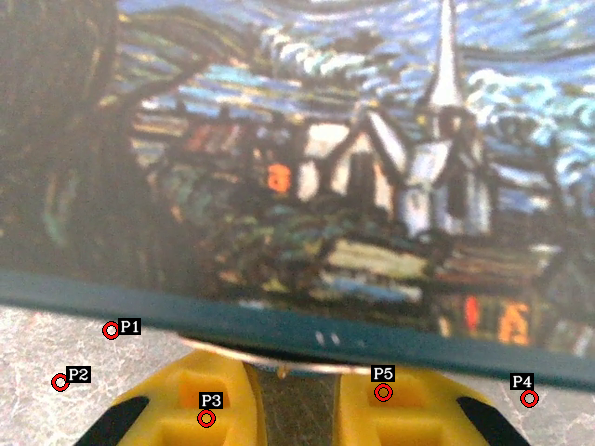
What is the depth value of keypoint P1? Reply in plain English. I'd say 10.1 centimetres.
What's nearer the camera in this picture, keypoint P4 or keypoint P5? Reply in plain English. Keypoint P5 is closest.
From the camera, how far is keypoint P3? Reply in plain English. It's about 5.9 centimetres away.
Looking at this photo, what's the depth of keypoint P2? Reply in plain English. 9.7 centimetres from the camera.
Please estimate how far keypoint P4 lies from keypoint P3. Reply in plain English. Straight line: 8.8 centimetres.
